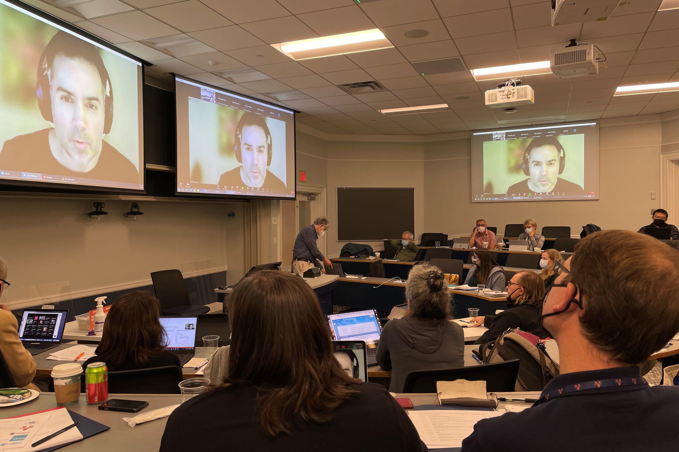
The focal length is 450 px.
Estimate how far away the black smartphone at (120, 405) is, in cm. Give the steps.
Edges: (101, 404), (145, 407)
Physical size parallel to the image plane ≈ 16.3 cm
Size in pixels = sqrt((145 - 101)^2 + (407 - 404)^2) = 44 px
Distance from the camera = focal length * physical size / size in pixels = 450 * 16.3 / 44 = 166.7 cm
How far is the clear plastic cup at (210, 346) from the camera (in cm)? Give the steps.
Edges: (208, 335), (208, 358)
Physical size parallel to the image plane ≈ 13.9 cm
Size in pixels = 358 - 335 = 23 px
Distance from the camera = focal length * physical size / size in pixels = 450 * 13.9 / 23 = 272.0 cm
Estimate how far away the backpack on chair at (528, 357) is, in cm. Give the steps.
Edges: (498, 335), (545, 385)
Physical size parallel to the image plane ≈ 30.9 cm
Size in pixels = sqrt((545 - 498)^2 + (385 - 335)^2) = 69 px
Distance from the camera = focal length * physical size / size in pixels = 450 * 30.9 / 69 = 201.5 cm
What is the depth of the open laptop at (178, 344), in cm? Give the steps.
Edges: (181, 316), (181, 367)
Physical size parallel to the image plane ≈ 32.1 cm
Size in pixels = 367 - 316 = 51 px
Distance from the camera = focal length * physical size / size in pixels = 450 * 32.1 / 51 = 283.2 cm
